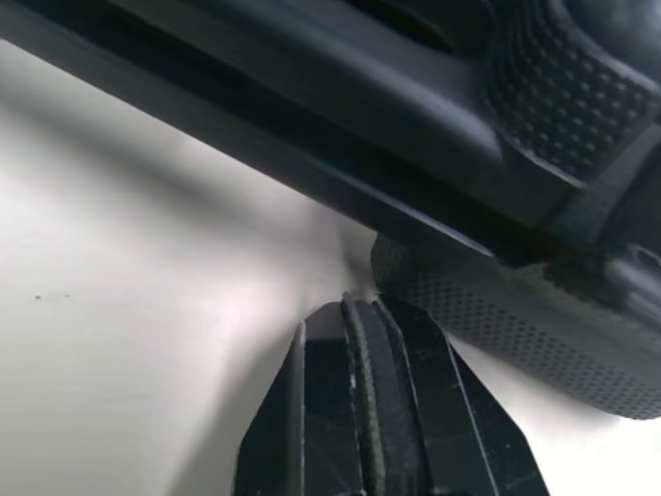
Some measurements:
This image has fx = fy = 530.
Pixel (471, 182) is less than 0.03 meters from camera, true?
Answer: no
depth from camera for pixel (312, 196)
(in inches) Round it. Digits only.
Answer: 3
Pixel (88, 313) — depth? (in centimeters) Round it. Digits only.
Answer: 9
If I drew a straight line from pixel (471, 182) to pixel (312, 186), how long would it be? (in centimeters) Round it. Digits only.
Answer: 2
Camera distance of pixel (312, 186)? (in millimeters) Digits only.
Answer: 76
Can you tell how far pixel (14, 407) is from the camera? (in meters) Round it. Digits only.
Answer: 0.08
